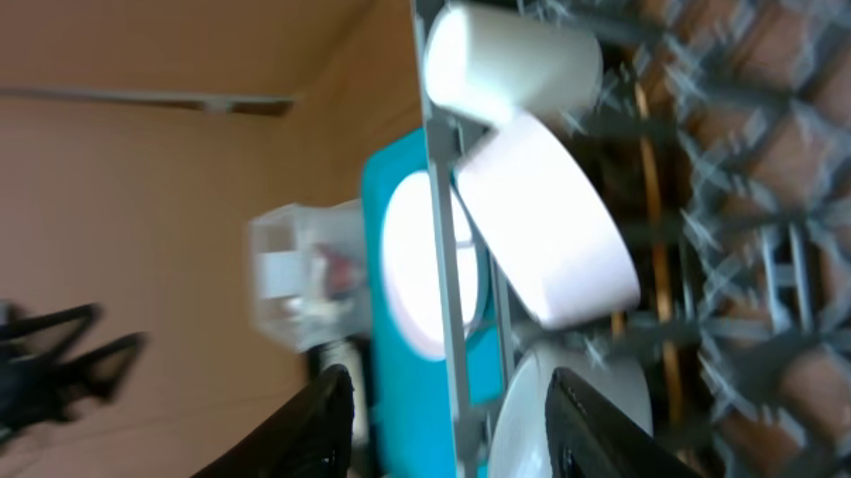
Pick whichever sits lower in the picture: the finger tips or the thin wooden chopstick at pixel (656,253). the finger tips
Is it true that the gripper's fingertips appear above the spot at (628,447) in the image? yes
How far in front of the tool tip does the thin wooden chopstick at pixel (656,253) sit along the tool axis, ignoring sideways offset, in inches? around 5.9 inches
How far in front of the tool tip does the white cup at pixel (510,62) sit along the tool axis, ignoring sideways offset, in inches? around 7.4 inches
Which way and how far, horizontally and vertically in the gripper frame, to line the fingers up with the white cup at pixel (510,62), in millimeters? right: 33 millimeters, up: 47 millimeters
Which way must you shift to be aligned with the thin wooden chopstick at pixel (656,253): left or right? right
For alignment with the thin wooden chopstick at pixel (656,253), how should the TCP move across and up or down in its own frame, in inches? right: 4.5 inches, down: 1.9 inches
